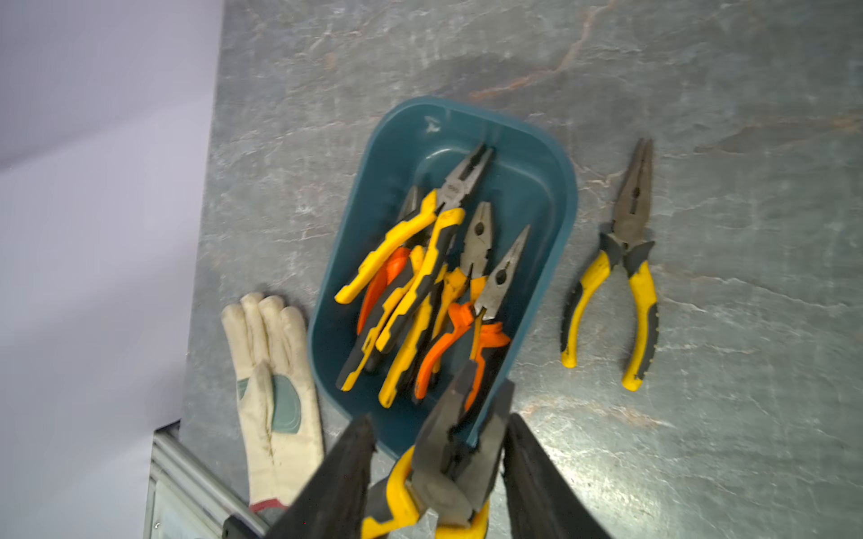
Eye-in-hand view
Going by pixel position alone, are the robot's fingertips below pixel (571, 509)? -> No.
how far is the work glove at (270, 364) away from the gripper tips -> 35.1 cm in a straight line.
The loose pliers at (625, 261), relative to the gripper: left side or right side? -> It's right for the loose pliers at (625, 261).
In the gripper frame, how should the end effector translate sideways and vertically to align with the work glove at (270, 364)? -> Move 20.3 cm to the left and 18.6 cm down.
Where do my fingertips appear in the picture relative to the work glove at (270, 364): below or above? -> In the picture, the fingertips are below the work glove at (270, 364).
